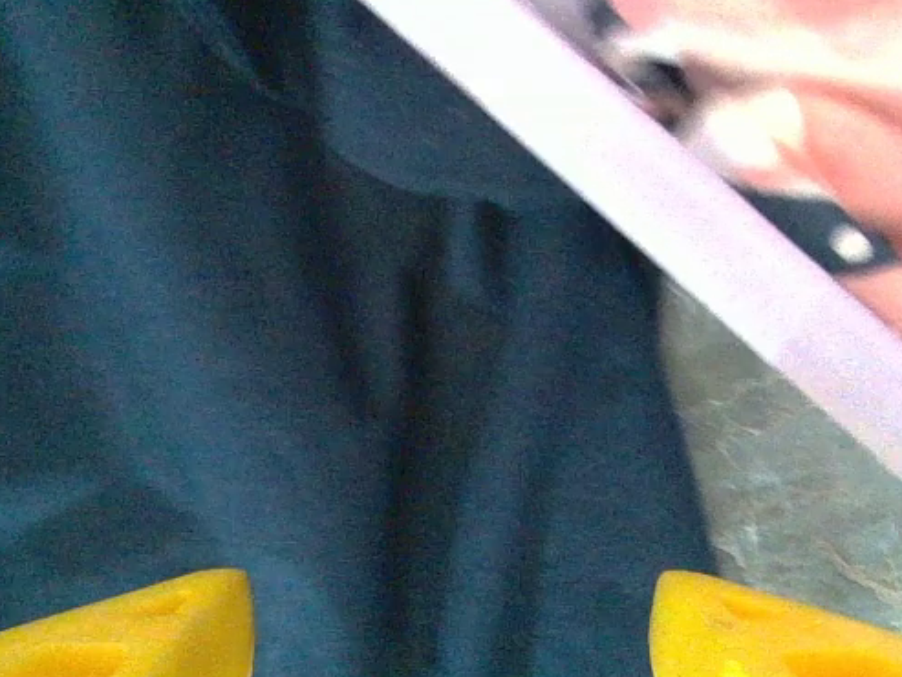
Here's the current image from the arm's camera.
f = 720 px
Counting pixel columns from the left edge, does the basket at (738, 288) come after the middle column?
=> Yes.
From the point of view of a person staring straight into this camera, is the pink printed garment at (829, 32) toward their left or right?
=> Left.
